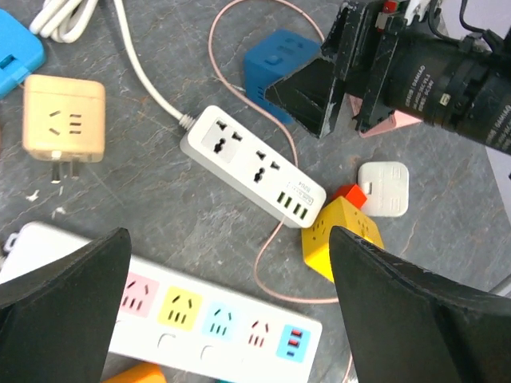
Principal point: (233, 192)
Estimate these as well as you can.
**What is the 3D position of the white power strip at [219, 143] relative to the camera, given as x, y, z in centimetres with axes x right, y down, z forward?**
(-1.3, -4.8, 33.3)

